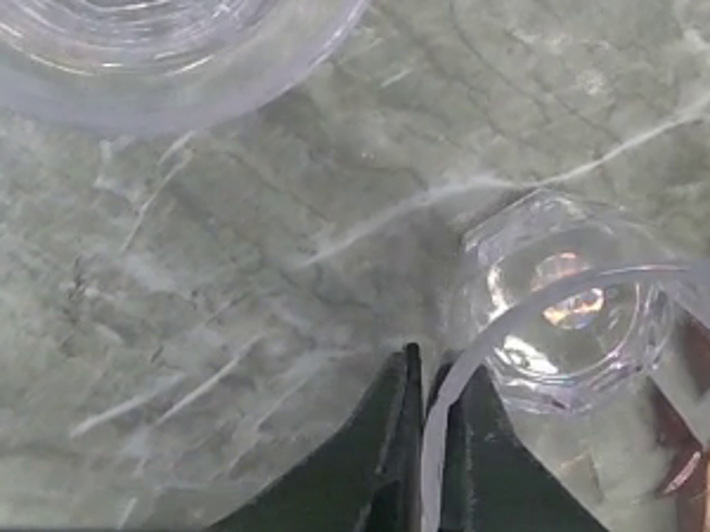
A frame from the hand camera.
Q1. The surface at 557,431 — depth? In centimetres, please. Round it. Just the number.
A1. 20

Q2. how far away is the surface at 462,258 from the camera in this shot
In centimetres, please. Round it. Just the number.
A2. 20

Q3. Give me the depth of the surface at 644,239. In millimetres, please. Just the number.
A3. 210

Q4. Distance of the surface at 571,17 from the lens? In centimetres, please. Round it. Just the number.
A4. 19

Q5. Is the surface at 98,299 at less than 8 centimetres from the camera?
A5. no

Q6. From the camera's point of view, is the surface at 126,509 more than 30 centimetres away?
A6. no

